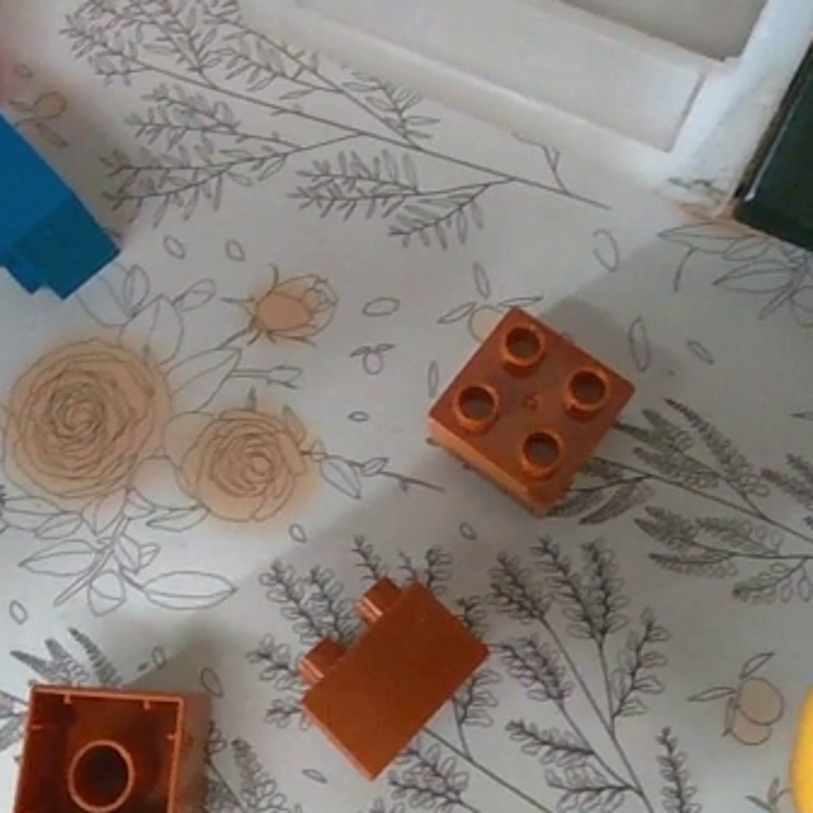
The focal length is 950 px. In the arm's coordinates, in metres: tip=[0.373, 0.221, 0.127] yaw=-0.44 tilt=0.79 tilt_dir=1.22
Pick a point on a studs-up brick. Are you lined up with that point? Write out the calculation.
Studs-up brick: at (533, 405)
Spot straight below the gripper: (419, 732)
Gap right in the image ≈ 0.026 m
Gap up in the image ≈ 0.063 m
Image right, in the arm's axes = (cos(yaw), sin(yaw)) = (cos(-0.44), sin(-0.44)) = (0.905, -0.426)
Image up, in the arm's axes = (-sin(yaw), cos(yaw)) = (0.426, 0.905)
Move = gap right × image right + gap up × image up = 0.026 × (0.905, -0.426) + 0.063 × (0.426, 0.905) = (0.050, 0.046) m
New position = tip + move = (0.373, 0.221) + (0.050, 0.046) = (0.423, 0.267) m
Distance to move = √(0.050² + 0.046²) = 0.068 m
Lined up (within 0.02 m)? 0.068 ≥ 0.02, so no
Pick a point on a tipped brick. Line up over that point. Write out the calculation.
Tipped brick: at (393, 676)
Spot straight below the gripper: (419, 732)
Gap right in the image ≈ -0.005 m
Gap up in the image ≈ 0.010 m
Image right, in the arm's axes = (cos(yaw), sin(yaw)) = (cos(-0.44), sin(-0.44)) = (0.905, -0.426)
Image up, in the arm's axes = (-sin(yaw), cos(yaw)) = (0.426, 0.905)
Move = gap right × image right + gap up × image up = -0.005 × (0.905, -0.426) + 0.010 × (0.426, 0.905) = (0.000, 0.011) m
New position = tip + move = (0.373, 0.221) + (0.000, 0.011) = (0.373, 0.232) m
Distance to move = √(0.000² + 0.011²) = 0.011 m
Lined up to begin with (within 0.02 m)? 0.011 < 0.02, so yes
